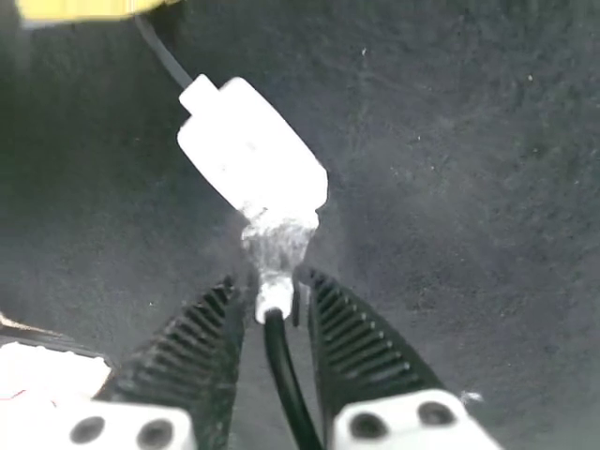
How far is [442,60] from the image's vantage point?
5.33 inches

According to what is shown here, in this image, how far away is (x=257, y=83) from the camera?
0.144m

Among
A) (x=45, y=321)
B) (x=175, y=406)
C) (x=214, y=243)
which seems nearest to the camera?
(x=175, y=406)

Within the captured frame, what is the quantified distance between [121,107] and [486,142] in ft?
0.423

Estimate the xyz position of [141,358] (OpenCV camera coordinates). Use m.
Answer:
(-0.033, 0.030, 0.092)

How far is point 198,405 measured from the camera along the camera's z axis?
0.082 metres

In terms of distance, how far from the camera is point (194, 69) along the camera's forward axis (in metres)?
0.144

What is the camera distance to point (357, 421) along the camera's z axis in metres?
0.076

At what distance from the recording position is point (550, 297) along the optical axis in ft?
0.586

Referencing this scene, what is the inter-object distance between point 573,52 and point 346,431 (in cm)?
12.9

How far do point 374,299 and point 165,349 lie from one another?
113 mm

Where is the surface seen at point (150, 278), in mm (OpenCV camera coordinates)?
(-65, 27, 192)

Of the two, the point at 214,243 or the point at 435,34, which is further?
the point at 214,243

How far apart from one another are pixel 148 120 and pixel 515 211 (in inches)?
5.48

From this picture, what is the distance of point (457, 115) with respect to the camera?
0.144m

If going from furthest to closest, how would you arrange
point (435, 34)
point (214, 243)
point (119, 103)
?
1. point (214, 243)
2. point (119, 103)
3. point (435, 34)

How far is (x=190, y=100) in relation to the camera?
0.462ft

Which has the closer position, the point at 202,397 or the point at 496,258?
the point at 202,397

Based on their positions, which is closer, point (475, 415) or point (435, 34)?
point (435, 34)

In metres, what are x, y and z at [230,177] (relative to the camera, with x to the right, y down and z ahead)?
(-0.021, -0.014, 0.141)

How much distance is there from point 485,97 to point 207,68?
9.2 centimetres

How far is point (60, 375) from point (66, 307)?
44mm

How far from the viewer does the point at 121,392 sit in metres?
0.083
